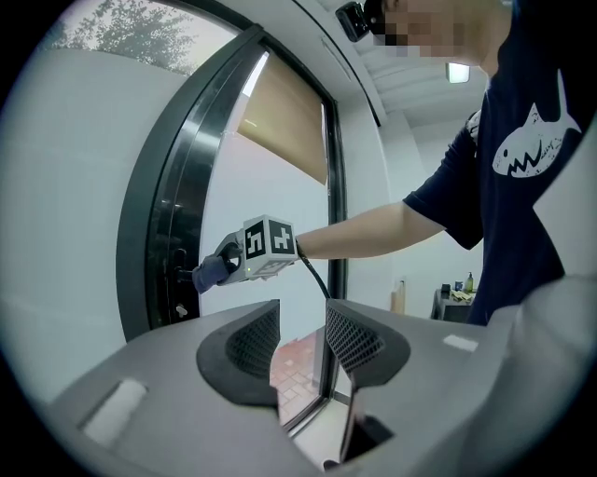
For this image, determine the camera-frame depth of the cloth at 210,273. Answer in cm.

23.4 cm.

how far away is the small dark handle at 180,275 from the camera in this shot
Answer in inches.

10.6 in.

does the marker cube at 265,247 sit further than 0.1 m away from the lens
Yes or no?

Yes.

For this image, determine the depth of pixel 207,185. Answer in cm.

34.0 cm.

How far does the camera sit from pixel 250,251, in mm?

199 mm.

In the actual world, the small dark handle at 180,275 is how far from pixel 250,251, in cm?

23.4 cm.

